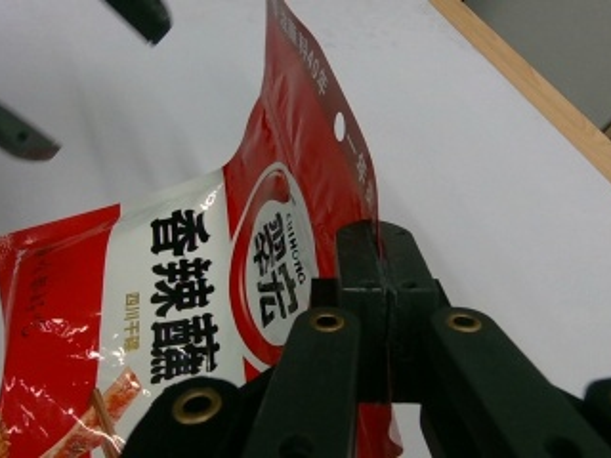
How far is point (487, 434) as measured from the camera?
2.00 inches

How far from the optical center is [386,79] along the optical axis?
0.368m

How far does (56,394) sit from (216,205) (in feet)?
0.353

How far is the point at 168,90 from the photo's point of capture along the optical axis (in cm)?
31.6

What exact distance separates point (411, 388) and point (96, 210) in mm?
199

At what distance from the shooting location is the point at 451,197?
0.298 m

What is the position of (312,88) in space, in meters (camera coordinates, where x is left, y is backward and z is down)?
(-0.002, -0.135, -0.046)

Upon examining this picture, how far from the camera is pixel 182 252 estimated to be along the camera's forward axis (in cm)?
21.0

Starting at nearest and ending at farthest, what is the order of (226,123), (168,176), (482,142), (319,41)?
(168,176), (226,123), (482,142), (319,41)

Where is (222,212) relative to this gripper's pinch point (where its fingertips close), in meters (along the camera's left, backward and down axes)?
(0.059, -0.107, -0.017)

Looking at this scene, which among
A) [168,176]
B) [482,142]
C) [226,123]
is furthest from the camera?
[482,142]

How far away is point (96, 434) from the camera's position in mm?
169

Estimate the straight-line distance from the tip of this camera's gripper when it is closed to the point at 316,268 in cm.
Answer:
3.0

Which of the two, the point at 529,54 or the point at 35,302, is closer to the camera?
the point at 35,302

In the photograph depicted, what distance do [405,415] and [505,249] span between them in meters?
0.138

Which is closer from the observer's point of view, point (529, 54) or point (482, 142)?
point (482, 142)

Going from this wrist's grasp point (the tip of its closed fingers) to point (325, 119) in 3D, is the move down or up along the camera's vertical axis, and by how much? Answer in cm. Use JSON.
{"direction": "up", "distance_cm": 4.2}

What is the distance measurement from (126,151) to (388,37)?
278 mm

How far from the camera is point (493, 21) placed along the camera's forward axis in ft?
4.629

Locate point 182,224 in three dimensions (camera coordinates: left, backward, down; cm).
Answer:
(6.3, -21.7, -0.2)

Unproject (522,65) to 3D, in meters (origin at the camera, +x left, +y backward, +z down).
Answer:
(-0.248, -0.457, -0.187)

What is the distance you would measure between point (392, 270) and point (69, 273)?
0.179 m

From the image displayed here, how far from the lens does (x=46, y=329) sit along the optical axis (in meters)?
0.190

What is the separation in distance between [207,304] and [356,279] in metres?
0.130

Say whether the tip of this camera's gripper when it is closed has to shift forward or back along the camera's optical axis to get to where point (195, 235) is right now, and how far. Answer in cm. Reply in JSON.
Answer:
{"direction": "forward", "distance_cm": 10.2}

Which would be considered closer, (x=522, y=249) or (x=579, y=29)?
(x=522, y=249)

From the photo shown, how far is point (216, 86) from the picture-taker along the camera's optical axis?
32.7 cm
